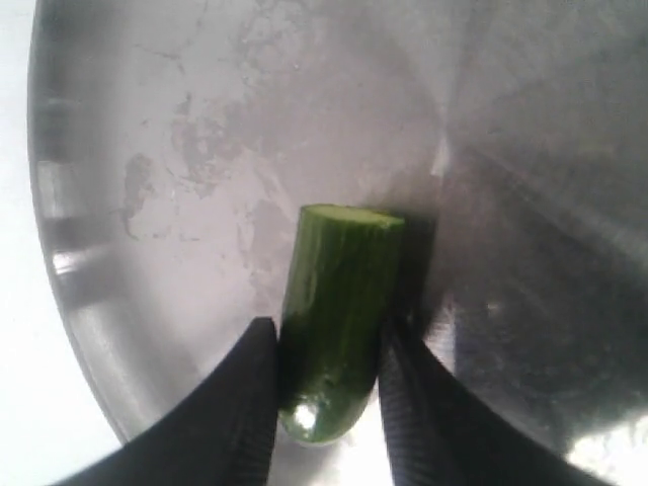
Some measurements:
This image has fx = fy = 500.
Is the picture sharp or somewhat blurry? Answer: Somewhat blurry
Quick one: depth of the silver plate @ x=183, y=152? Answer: It's about 0.152 meters away.
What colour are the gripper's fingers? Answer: Black
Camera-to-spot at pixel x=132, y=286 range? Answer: 0.160 meters.
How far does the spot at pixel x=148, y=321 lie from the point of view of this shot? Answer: Depth: 0.158 meters.
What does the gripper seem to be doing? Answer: Picking up or placing a vegetable
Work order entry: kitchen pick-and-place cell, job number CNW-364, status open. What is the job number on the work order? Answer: CNW-364
